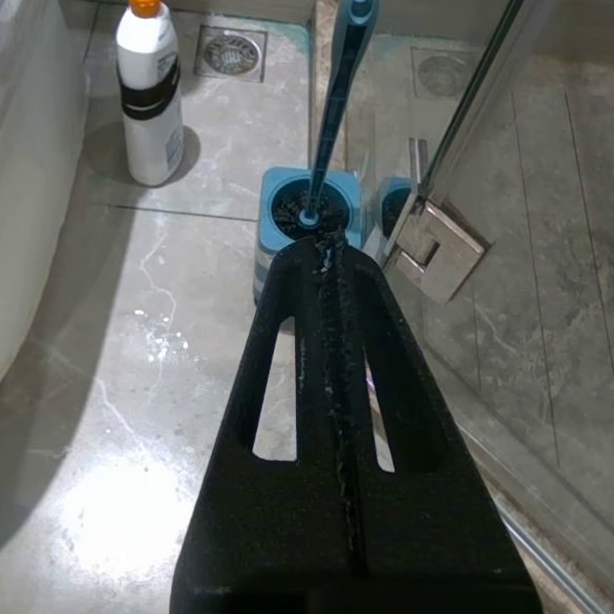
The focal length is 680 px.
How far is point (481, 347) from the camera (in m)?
0.567
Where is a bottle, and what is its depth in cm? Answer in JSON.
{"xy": [150, 83], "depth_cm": 71.4}
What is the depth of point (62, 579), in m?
0.674
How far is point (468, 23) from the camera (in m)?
0.428
